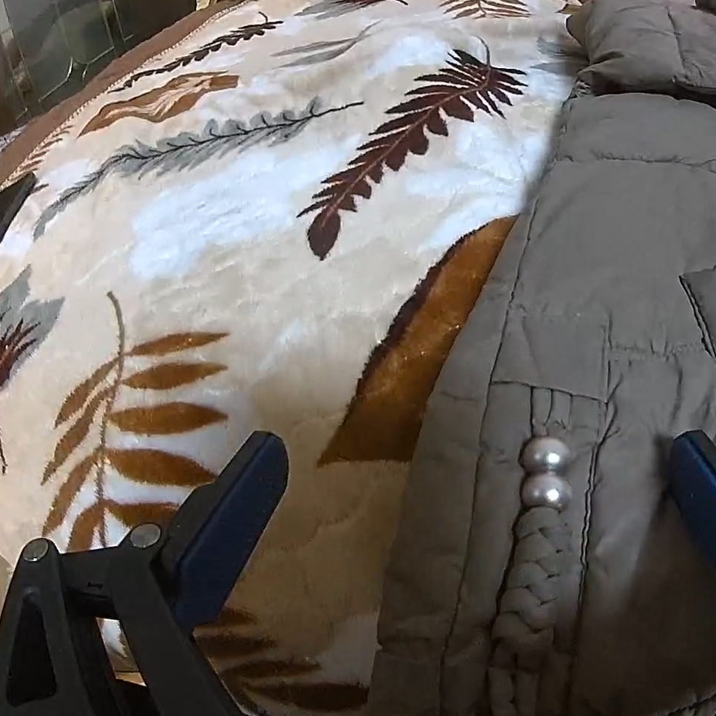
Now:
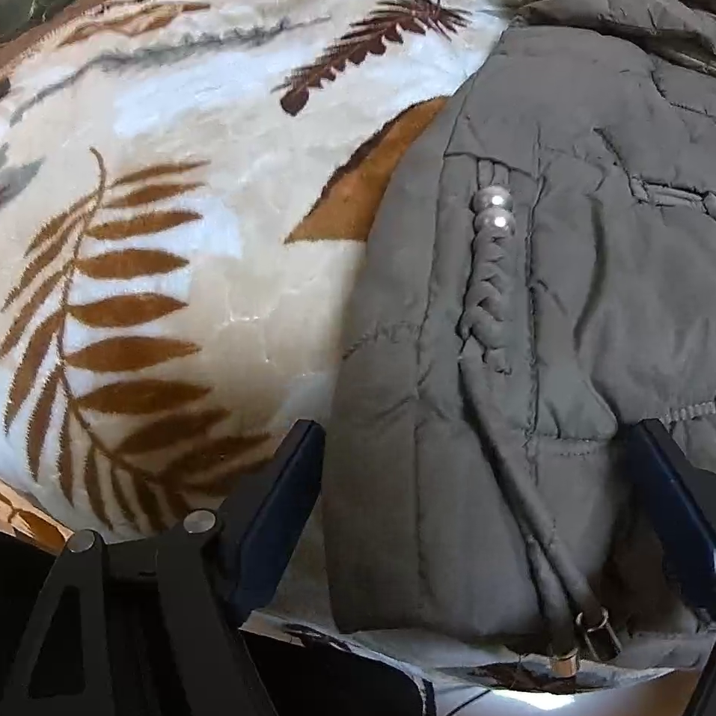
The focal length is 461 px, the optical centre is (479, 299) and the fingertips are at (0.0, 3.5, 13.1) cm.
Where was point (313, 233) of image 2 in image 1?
[350, 452]
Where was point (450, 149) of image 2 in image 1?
[497, 372]
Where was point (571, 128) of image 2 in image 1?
[648, 305]
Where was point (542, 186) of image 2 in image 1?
[610, 415]
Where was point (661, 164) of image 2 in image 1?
out of view
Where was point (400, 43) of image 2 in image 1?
[445, 136]
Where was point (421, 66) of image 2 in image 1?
[470, 172]
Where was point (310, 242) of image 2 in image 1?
[347, 464]
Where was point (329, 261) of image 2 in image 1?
[369, 492]
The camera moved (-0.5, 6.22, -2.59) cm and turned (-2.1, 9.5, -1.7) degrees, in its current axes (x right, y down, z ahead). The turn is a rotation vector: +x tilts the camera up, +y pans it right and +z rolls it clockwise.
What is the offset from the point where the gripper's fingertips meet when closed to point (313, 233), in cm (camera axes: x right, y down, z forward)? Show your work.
In image 1: (350, 452)
Lens distortion: small
Without the rotation = (350, 452) rotated by (2.1, -9.5, 1.7) degrees = (260, 437)
Disparity in y = 437 − 233 = 204 px
Pixels from centre = 437 − 299 = 138 px
Depth = (focal length × move down − pixels from centre × move ahead) ÷ disparity = (461 × 6.22 − 138 × (-2.59)) ÷ 204 = (2867.42 − (-357.42)) ÷ 204 = 3224.84 ÷ 204 = 15.8 cm
Right of the camera ≈ -6.0 cm
Down from the camera ≈ -2.4 cm
Offset = (right, down, depth) − fingertips = (-6.0, -2.4, 15.8) − (0.0, 3.5, 13.1) = (-6.0, -5.9, 2.7) cm
Is that point where the fingertips would close? no
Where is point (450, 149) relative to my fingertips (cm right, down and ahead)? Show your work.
In image 1: (497, 372)
Lens distortion: small
Without the rotation = (497, 372) rotated by (2.1, -9.5, 1.7) degrees = (418, 355)
Disparity in y = 355 − 149 = 206 px
Pixels from centre = 355 − 299 = 56 px
Depth = (focal length × move down − pixels from centre × move ahead) ÷ disparity = (461 × 6.22 − 56 × (-2.59)) ÷ 206 = (2867.42 − (-145.04)) ÷ 206 = 3012.46 ÷ 206 = 14.6 cm
Right of the camera ≈ -1.0 cm
Down from the camera ≈ -5.0 cm
Offset = (right, down, depth) − fingertips = (-1.0, -5.0, 14.6) − (0.0, 3.5, 13.1) = (-1.0, -8.5, 1.5) cm
Is that point where the fingertips would close? no
